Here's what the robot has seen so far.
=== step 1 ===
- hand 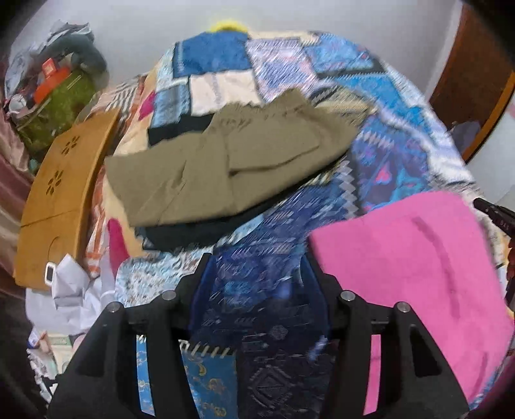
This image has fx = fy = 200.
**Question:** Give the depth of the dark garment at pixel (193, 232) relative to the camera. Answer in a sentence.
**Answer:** The dark garment at pixel (193, 232) is at a depth of 234 mm.

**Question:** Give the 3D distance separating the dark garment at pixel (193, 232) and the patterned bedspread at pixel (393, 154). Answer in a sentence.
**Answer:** The Euclidean distance from the dark garment at pixel (193, 232) to the patterned bedspread at pixel (393, 154) measures 284 mm.

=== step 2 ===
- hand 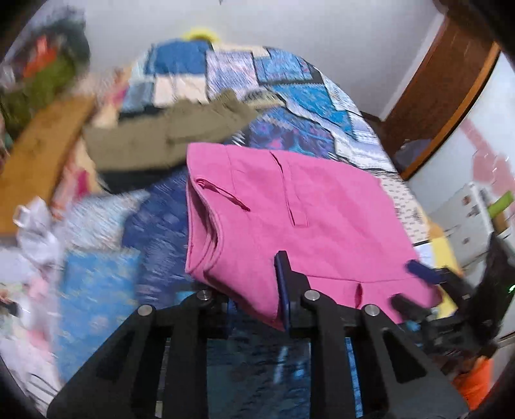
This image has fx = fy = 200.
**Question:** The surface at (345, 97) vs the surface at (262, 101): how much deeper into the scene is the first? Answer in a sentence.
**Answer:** Along the optical axis, the surface at (345, 97) is offset behind the surface at (262, 101) by 156 mm.

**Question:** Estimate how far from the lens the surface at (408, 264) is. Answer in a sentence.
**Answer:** The camera is separated from the surface at (408, 264) by 194 mm.

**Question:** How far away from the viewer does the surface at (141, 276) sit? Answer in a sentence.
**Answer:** The surface at (141, 276) has a depth from the camera of 154 mm.

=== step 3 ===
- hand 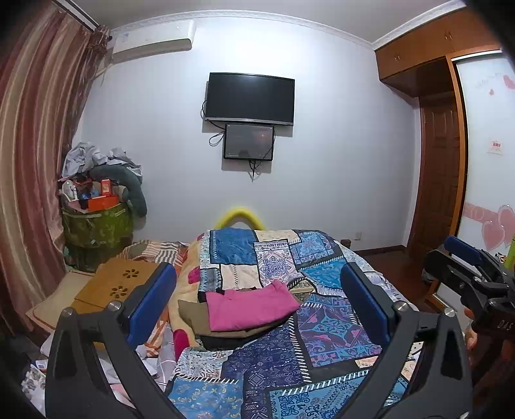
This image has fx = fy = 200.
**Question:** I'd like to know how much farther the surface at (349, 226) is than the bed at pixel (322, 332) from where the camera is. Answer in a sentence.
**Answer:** Relative to the camera, the surface at (349, 226) is deeper than the bed at pixel (322, 332) by 1546 mm.

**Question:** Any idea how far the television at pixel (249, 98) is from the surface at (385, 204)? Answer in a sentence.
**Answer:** The actual distance between the television at pixel (249, 98) and the surface at (385, 204) is close to 1834 mm.

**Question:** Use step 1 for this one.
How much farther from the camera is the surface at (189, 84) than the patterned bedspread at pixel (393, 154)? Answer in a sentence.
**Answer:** From the viewpoint, the surface at (189, 84) is farther than the patterned bedspread at pixel (393, 154) by approximately 159 mm.

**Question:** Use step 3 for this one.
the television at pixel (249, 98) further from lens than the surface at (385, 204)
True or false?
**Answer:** False.

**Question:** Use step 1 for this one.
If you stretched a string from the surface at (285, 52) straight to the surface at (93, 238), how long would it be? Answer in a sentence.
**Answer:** The direct distance between the surface at (285, 52) and the surface at (93, 238) works out to 666 mm.

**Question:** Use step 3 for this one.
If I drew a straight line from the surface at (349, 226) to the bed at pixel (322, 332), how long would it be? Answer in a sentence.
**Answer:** The distance from the surface at (349, 226) to the bed at pixel (322, 332) is 1750 mm.

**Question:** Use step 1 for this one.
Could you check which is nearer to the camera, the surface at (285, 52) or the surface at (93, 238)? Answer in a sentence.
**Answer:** Comparing how far the surface at (285, 52) and the surface at (93, 238) are from the camera, the nearer is the surface at (93, 238).

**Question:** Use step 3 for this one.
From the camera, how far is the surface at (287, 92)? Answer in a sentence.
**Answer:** The camera is separated from the surface at (287, 92) by 1479 mm.

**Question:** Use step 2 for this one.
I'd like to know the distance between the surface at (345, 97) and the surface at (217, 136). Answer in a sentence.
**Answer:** distance from the surface at (345, 97) to the surface at (217, 136) is roughly 512 mm

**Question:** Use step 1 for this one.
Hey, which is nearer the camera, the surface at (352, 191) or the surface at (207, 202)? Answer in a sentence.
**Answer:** Between the surface at (352, 191) and the surface at (207, 202), the one closer to the camera is the surface at (352, 191).

